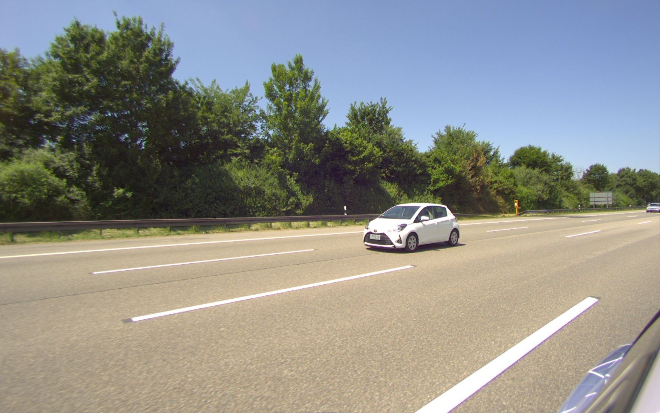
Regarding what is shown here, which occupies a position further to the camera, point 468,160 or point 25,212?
point 468,160

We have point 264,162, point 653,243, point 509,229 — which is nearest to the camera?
point 653,243

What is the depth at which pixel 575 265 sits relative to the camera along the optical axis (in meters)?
8.19

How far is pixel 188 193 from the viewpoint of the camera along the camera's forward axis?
72.9 feet

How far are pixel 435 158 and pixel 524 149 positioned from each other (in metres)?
32.7

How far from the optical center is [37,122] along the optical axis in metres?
20.4

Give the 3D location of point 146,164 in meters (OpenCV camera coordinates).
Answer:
(-10.98, -2.23, 20.98)

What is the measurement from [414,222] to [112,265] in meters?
8.27

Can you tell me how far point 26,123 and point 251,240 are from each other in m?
17.5

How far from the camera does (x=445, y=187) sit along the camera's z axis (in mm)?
40772

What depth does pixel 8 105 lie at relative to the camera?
19.2 m

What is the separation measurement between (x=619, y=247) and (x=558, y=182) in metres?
69.6

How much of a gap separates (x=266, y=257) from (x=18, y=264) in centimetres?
578

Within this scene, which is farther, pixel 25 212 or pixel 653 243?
pixel 25 212

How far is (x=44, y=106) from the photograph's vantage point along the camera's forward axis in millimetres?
19213

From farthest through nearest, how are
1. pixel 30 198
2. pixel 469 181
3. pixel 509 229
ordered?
1. pixel 469 181
2. pixel 509 229
3. pixel 30 198

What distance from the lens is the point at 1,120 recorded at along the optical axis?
20749 mm

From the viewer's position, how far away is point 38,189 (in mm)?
16604

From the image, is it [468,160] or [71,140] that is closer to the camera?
[71,140]

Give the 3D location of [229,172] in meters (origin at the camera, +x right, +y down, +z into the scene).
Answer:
(-7.15, -2.12, 25.40)

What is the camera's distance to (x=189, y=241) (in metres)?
13.0

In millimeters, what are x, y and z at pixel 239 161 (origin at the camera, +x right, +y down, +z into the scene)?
(-7015, -3221, 27697)

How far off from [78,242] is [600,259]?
1678cm
